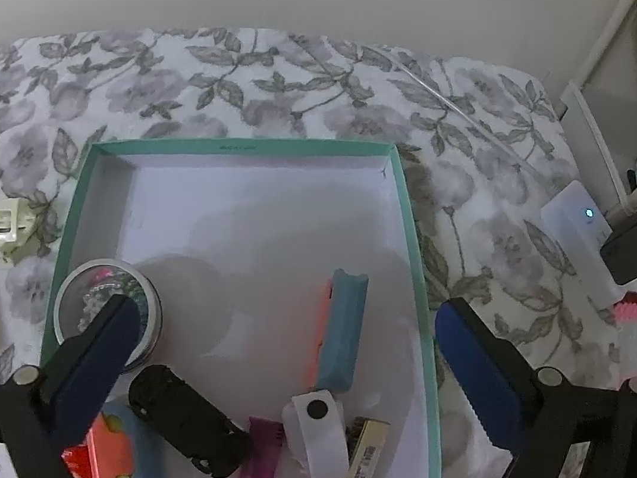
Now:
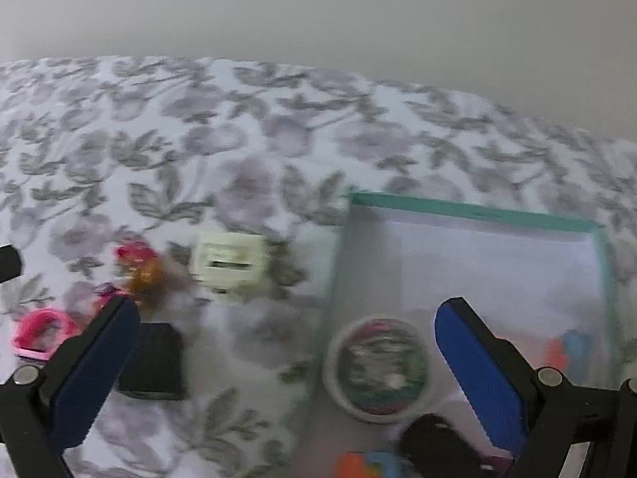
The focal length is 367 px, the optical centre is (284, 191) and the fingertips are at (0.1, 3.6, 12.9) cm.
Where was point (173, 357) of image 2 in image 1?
out of view
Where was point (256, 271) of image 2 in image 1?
[15, 232]
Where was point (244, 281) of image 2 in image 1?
[8, 244]
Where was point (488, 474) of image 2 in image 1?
[234, 437]
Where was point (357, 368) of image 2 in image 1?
[85, 317]
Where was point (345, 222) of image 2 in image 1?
[80, 175]
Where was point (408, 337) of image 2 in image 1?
[132, 283]
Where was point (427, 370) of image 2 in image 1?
[145, 318]
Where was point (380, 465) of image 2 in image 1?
[117, 418]
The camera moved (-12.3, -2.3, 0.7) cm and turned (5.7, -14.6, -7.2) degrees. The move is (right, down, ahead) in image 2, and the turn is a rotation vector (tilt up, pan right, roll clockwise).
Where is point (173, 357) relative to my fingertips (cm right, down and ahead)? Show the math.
In image 1: out of view, so can't triangulate
Estimated depth ≈ 21.9 cm
Right of the camera ≈ -7.4 cm
Down from the camera ≈ 11.1 cm
From the fingertips = (right, down, depth) - fingertips = (-7.4, 11.1, 21.9) - (0.1, 3.6, 12.9) = (-7.5, 7.5, 9.0) cm
Would closing now pinch that exact spot? no
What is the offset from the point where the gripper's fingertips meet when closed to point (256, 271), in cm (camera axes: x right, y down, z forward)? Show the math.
In image 1: (15, 232)
Lens distortion: too large to triangulate
Estimated depth ≈ 25.0 cm
Right of the camera = (x - centre x) × depth / focal length = (256 - 284) × 25.0 / 367 = -1.9 cm
Down from the camera = (y - centre y) × depth / focal length = (271 - 191) × 25.0 / 367 = 5.4 cm
From the fingertips = (right, down, depth) - fingertips = (-1.9, 5.4, 25.0) - (0.1, 3.6, 12.9) = (-2.0, 1.8, 12.1) cm
Would closing now pinch that exact spot? no
